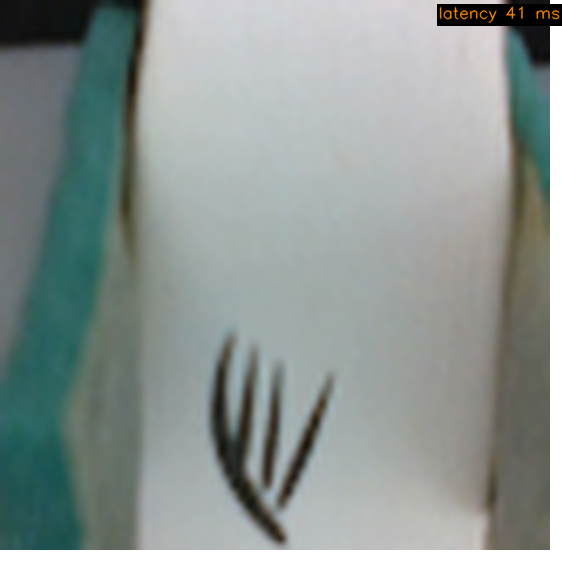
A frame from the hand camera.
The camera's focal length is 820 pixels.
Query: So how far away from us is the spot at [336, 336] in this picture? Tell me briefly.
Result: About 6.8 cm.
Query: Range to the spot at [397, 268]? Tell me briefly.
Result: 6.7 cm or so.
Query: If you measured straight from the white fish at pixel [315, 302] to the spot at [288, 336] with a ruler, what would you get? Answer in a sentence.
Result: My estimate is 0.3 cm.
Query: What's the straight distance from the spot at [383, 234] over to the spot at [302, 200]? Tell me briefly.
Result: Close to 0.7 cm.
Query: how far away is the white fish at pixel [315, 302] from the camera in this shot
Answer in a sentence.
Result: It's roughly 6.7 cm from the lens.
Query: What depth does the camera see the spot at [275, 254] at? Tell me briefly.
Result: 6.6 cm, roughly.
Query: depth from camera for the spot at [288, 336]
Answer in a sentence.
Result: It's roughly 6.8 cm from the lens.
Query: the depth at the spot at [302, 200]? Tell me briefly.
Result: 6.5 cm from the camera.
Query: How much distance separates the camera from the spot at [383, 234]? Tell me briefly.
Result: 6.6 cm or so.
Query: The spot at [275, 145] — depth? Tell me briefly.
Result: 6.4 cm, roughly.
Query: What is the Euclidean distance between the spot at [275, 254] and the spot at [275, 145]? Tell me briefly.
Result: Around 0.6 cm, point to point.
